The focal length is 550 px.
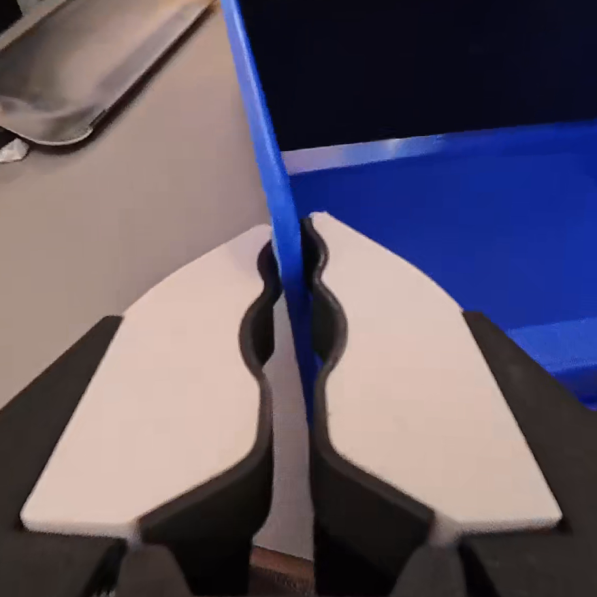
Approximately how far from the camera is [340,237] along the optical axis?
115 mm

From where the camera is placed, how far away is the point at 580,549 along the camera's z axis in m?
0.063

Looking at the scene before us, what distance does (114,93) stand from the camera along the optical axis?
333 millimetres

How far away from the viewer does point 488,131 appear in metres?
0.270

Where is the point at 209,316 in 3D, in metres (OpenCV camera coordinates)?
(-0.015, 0.002, 0.095)

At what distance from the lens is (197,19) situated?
15.98 inches

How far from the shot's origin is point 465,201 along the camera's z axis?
244 millimetres

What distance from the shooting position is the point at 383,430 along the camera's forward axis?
75mm

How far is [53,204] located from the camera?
0.939 feet

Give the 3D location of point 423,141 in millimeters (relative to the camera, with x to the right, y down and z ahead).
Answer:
(62, -80, 268)

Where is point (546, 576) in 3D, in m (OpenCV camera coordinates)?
(0.026, 0.029, 0.060)

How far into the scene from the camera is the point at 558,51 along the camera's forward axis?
0.233 metres
